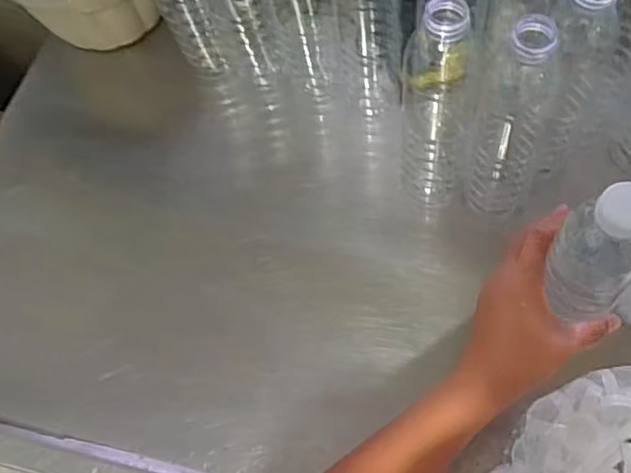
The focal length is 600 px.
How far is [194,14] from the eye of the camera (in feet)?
2.144

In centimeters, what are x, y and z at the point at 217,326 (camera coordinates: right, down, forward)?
(-8.6, 8.6, 55.6)

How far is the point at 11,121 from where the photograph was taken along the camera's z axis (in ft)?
2.264

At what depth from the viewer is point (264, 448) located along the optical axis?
1.640 feet

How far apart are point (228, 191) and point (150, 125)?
0.111 meters

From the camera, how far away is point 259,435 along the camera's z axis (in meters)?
0.504

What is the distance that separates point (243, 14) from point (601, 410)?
1.624 feet

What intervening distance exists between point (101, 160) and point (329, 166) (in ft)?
0.838

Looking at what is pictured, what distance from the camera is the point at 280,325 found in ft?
1.767

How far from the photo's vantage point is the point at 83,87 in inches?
28.04

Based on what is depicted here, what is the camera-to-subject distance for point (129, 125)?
2.376 ft

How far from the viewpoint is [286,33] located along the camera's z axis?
0.610 metres

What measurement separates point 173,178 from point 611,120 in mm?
477

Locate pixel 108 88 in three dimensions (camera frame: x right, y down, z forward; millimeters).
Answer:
(-220, -156, 718)

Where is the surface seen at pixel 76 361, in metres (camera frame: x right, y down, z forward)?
(-0.234, 0.129, 0.622)

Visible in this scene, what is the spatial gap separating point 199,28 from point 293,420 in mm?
413

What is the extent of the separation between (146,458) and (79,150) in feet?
1.177

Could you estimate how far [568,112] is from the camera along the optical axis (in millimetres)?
549
